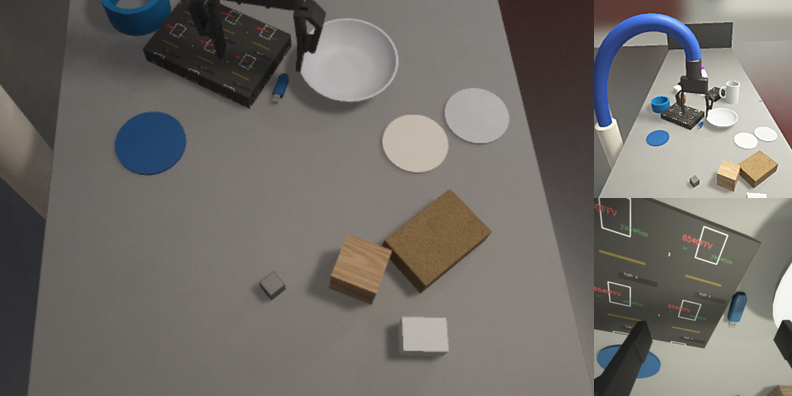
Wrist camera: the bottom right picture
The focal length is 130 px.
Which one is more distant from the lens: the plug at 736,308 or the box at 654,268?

plug

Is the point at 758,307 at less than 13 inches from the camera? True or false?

true

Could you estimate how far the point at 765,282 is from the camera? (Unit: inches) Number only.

4.9

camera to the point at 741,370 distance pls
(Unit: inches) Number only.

8.8

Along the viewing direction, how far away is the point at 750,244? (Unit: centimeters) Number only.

7.9

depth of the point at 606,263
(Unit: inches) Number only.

3.7

